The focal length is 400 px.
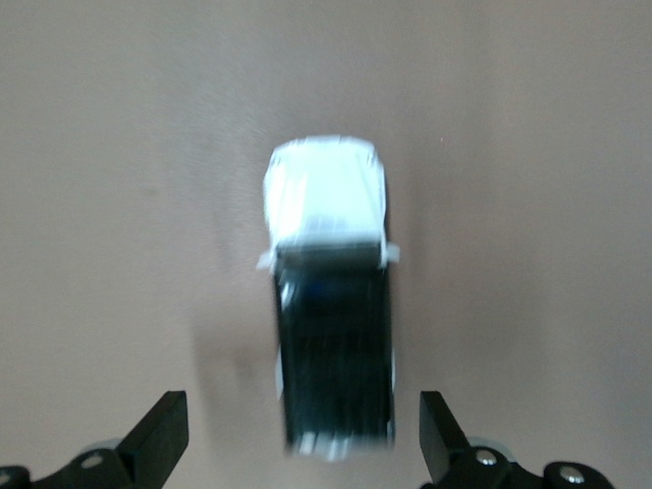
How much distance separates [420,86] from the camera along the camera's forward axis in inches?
7.20

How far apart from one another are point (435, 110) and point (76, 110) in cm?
16.7

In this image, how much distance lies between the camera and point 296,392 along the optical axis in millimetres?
151

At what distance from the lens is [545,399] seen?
197mm

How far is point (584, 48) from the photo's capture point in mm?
182

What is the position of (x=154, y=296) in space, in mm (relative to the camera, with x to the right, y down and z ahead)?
(-85, 23, 191)

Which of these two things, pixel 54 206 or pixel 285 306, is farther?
pixel 54 206

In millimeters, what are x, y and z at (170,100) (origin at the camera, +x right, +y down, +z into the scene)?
(-74, -69, 183)

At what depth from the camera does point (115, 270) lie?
189 mm

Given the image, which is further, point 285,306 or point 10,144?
point 10,144

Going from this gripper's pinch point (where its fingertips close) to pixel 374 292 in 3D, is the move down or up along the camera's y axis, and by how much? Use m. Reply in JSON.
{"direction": "up", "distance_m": 0.046}

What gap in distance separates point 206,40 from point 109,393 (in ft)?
0.580

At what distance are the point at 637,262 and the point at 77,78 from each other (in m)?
0.280

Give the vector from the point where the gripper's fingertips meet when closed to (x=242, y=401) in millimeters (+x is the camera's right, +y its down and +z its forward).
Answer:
(-33, 14, 31)

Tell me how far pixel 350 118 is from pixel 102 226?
12.9 cm

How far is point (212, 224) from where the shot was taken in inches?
7.39

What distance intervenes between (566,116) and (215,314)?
192mm

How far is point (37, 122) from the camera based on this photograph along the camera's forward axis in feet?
0.600

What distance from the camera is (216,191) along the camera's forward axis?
0.186m

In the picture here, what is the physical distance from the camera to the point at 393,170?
0.611ft

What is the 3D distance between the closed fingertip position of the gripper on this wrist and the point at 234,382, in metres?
0.048

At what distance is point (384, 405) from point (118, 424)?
5.39 inches

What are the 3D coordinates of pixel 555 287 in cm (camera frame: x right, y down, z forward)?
(11.1, 1.9, 19.2)

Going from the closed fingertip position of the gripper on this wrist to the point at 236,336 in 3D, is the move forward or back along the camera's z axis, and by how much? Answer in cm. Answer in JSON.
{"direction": "forward", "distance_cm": 2.8}
